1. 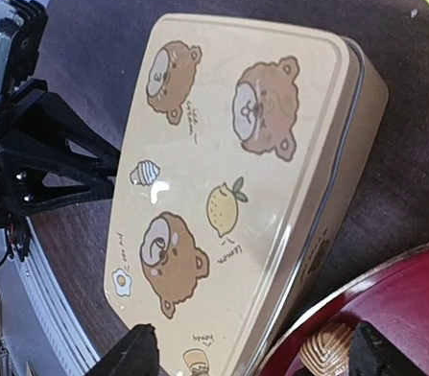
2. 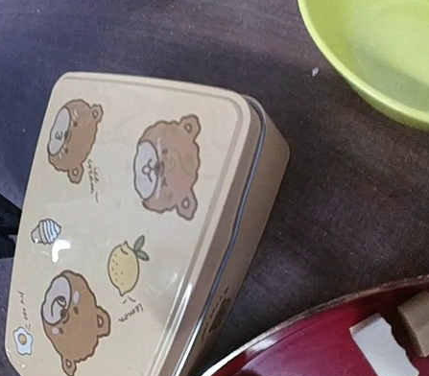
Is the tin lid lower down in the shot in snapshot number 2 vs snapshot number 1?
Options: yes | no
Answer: yes
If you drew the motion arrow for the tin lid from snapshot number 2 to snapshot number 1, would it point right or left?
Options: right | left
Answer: right
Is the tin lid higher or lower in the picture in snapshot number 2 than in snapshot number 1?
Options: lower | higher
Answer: lower
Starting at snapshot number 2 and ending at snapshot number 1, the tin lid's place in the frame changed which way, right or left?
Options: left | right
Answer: right
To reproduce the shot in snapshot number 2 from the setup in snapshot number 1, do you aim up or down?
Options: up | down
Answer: up
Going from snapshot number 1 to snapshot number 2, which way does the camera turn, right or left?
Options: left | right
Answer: right
